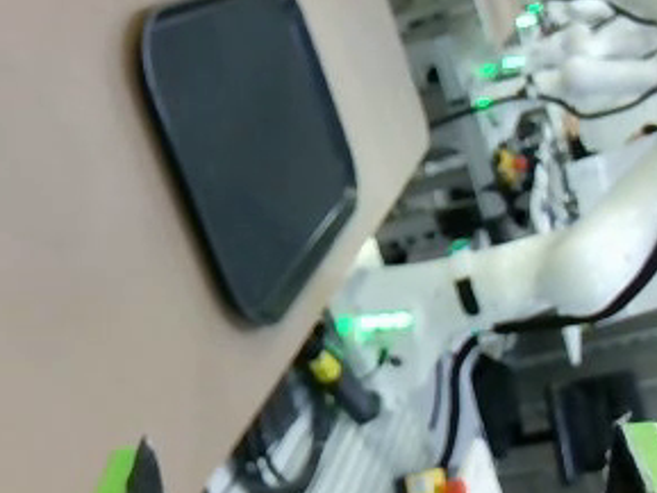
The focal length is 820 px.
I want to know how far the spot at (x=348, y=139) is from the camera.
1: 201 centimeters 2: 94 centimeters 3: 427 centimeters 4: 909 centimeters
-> 2
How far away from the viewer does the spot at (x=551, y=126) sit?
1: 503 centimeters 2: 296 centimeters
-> 2
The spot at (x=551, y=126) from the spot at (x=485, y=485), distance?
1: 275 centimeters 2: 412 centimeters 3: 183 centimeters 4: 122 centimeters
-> 3
